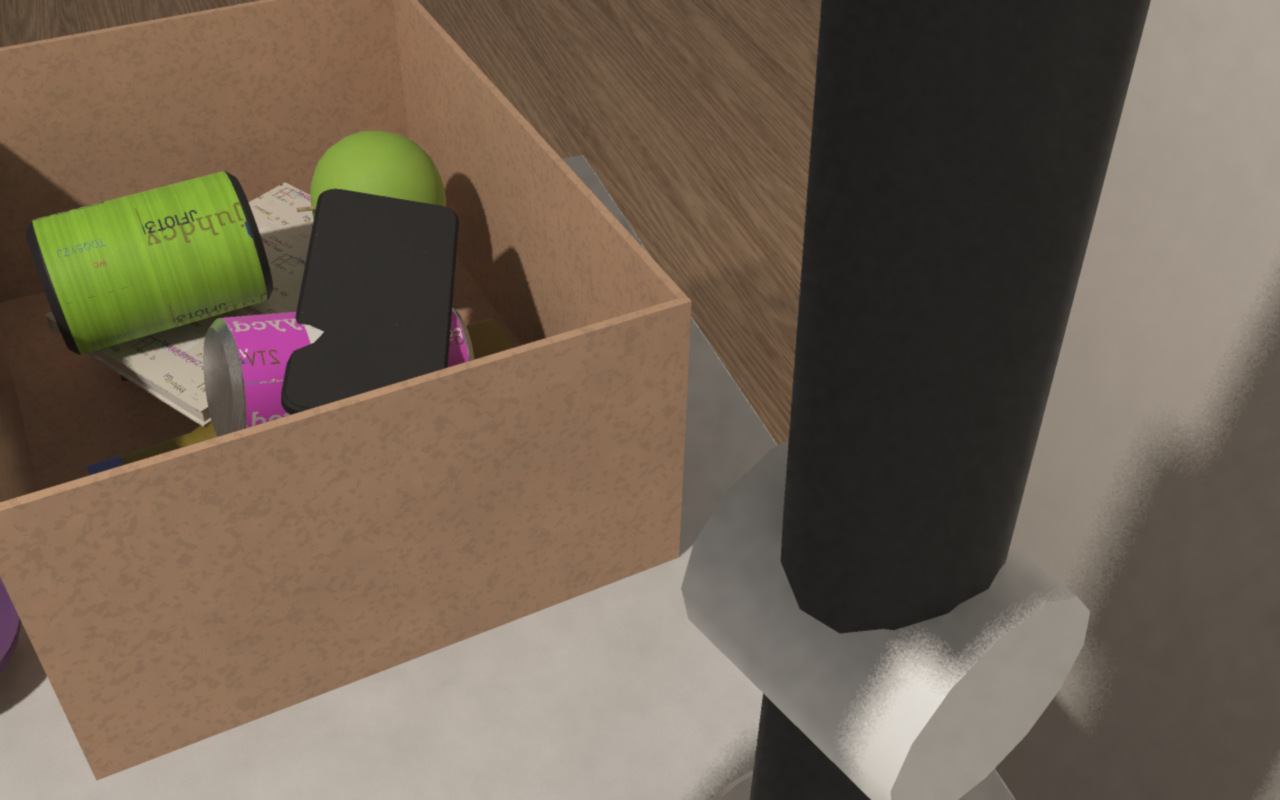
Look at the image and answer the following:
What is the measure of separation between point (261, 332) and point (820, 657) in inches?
13.70

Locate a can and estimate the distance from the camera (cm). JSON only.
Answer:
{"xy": [150, 261], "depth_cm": 66.1}

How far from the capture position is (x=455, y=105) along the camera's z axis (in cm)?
79.0

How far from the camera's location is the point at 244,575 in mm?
546

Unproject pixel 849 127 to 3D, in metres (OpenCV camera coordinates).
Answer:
(0.044, -0.057, 0.266)

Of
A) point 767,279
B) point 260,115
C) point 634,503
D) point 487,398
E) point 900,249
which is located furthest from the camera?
point 767,279

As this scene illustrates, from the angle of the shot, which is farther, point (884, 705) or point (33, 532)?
point (33, 532)

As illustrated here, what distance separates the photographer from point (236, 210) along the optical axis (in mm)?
677

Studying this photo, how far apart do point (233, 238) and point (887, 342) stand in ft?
1.557

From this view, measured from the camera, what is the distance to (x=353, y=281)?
644 millimetres

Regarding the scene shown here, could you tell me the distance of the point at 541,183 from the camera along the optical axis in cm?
69.2

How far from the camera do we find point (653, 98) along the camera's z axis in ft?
7.817

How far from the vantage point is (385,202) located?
68.7 centimetres

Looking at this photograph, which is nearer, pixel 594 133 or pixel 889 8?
pixel 889 8

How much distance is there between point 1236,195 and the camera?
0.707m

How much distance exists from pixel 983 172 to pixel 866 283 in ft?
0.130

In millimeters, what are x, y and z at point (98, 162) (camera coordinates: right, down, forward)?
(-346, -152, 817)

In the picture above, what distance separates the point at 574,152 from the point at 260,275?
1586mm
